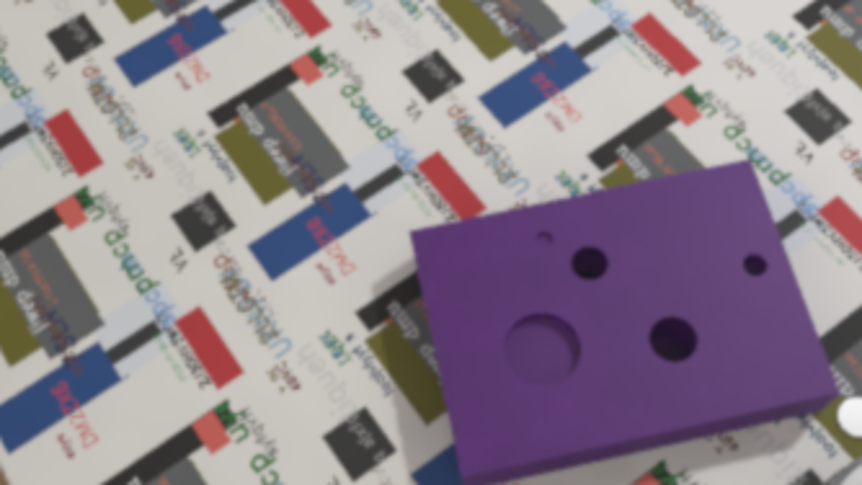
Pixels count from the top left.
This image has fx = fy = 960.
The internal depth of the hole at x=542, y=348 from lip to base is 0.7 cm.
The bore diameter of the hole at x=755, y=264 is 1.4 cm.
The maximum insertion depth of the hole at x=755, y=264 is 1.1 cm.
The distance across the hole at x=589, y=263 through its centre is 2.1 cm.
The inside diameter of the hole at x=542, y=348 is 4.2 cm.
